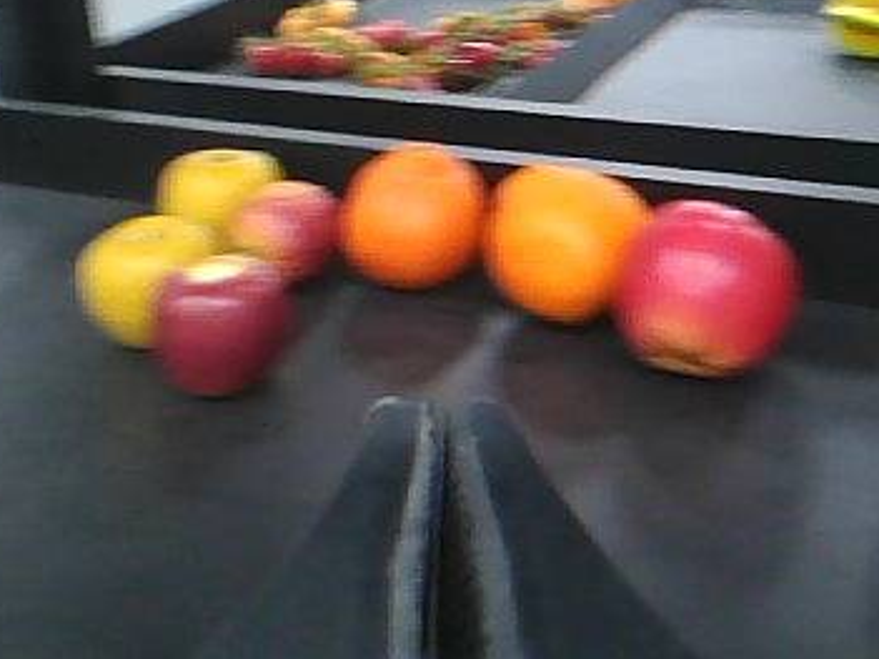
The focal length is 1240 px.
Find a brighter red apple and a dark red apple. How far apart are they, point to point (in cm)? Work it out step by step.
Brighter red apple: at (224, 311), depth ≈ 67.9 cm
Dark red apple: at (707, 296), depth ≈ 63.1 cm
Offset in the image plane ≈ 25.4 cm
Depth offset = 67.9 - 63.1 = 4.8 cm
Distance = sqrt(offset in the image plane^2 + depth offset^2) = sqrt(25.4^2 + 4.8^2) = 25.8 cm
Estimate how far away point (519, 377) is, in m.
0.667
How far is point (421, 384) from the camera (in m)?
0.648
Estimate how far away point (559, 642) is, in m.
0.079
